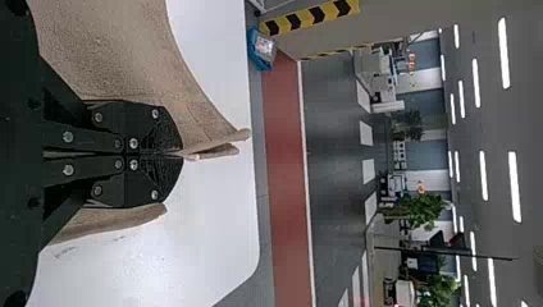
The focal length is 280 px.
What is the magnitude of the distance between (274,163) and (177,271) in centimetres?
224.6

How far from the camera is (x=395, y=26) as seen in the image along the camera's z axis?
227.0 centimetres

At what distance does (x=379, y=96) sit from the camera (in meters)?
8.645

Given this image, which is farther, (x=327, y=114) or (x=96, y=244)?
(x=327, y=114)

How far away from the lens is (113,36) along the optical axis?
0.287 m

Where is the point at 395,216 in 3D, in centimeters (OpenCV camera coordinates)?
(340.9, 184.6, 790.9)

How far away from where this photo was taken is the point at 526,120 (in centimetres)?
432.0

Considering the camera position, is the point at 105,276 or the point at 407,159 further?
the point at 407,159

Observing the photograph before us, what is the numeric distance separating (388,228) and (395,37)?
718.2cm

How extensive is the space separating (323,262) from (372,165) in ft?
15.243

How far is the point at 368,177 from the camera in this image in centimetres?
701.4

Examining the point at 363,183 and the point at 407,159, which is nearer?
the point at 363,183

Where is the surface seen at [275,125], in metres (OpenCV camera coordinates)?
(0.003, -0.251, 2.655)

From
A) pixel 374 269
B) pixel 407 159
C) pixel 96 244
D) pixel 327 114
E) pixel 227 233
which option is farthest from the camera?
pixel 407 159

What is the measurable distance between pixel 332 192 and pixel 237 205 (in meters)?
3.899

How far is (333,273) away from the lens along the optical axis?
13.025 ft

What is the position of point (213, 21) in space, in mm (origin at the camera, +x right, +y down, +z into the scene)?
(-99, -209, 439)

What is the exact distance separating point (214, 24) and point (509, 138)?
6401 mm

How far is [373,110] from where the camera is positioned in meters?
8.613

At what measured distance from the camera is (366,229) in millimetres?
6305

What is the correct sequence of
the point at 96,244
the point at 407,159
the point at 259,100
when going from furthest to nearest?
the point at 407,159
the point at 259,100
the point at 96,244

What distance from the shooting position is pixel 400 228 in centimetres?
891.6

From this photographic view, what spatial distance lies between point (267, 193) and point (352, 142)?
376.1 cm
